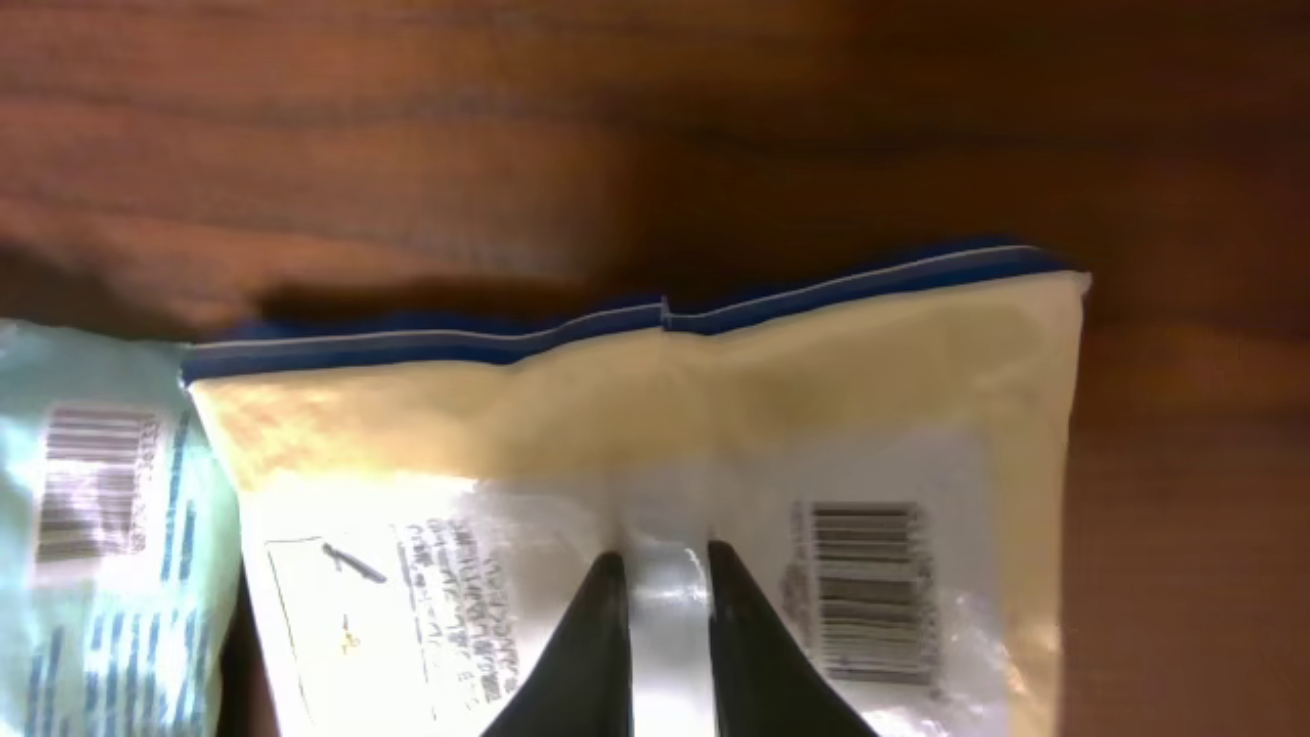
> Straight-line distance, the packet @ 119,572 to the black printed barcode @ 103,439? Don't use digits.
Two centimetres.
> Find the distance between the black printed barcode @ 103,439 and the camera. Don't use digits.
Ten centimetres.
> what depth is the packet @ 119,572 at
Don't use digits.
Ten centimetres.
